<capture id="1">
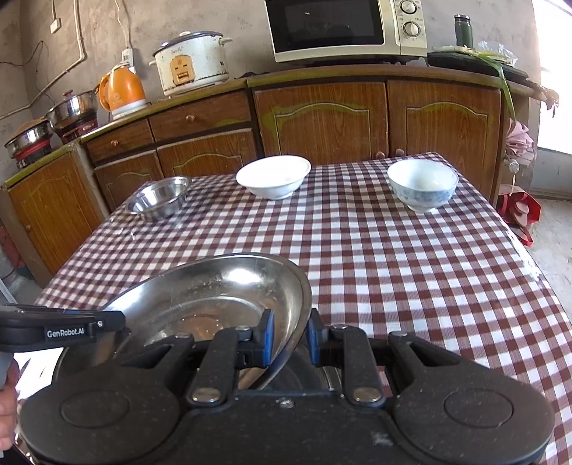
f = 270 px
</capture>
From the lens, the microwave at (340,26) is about 61.8 centimetres away.
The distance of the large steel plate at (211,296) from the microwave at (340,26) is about 80.0 centimetres.
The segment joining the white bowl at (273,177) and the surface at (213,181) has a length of 20.8 centimetres.
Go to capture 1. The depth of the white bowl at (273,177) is 59.6 centimetres.
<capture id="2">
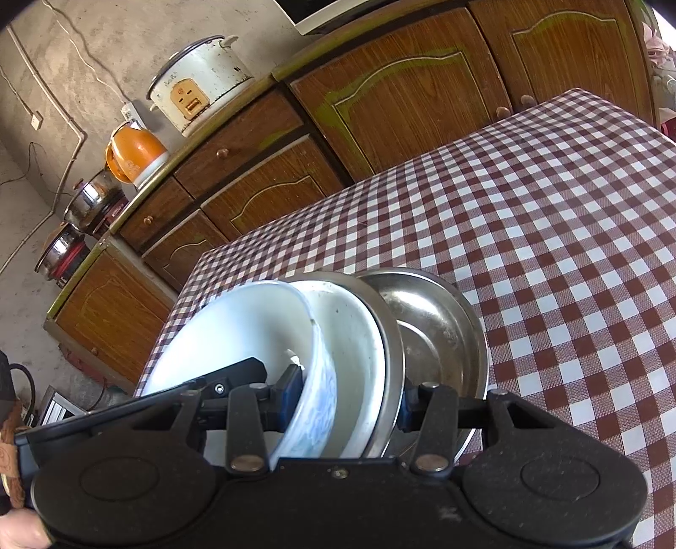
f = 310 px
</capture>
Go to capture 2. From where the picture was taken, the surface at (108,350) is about 95.7 centimetres away.
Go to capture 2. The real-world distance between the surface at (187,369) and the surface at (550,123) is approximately 52.2 centimetres.
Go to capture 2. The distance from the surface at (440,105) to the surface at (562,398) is 52.9 centimetres.
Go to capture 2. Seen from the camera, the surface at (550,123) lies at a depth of 33.1 centimetres.
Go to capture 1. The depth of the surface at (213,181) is 71.9 centimetres.
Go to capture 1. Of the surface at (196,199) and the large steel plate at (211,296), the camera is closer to the large steel plate at (211,296).
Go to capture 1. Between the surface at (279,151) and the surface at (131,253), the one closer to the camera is the surface at (131,253).
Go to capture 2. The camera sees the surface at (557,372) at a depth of 16.6 centimetres.
